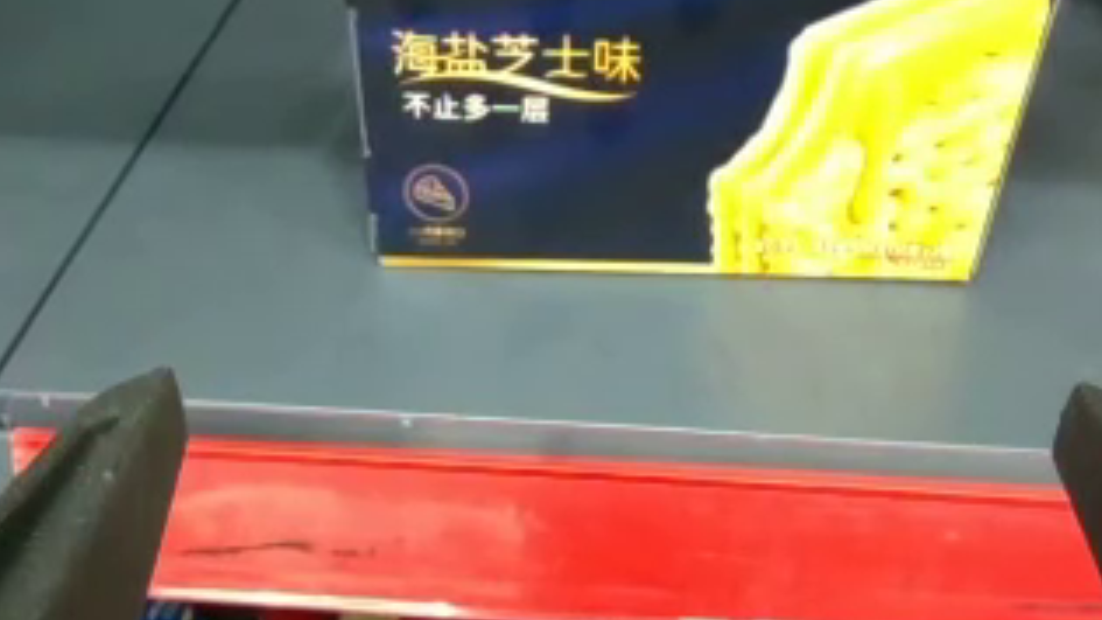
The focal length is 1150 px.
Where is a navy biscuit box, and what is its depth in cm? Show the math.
Position in the image: (711, 47)
Opposite edges: (355, 50), (1044, 50)
Size in pixels = 1044 - 355 = 689 px
Real size ≈ 16.8 cm
Distance from the camera = focal length × real size / size in pixels = 1150 × 16.8 / 689 = 28.0 cm
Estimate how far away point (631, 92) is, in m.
0.285
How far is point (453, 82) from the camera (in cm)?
28.1
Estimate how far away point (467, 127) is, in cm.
29.0
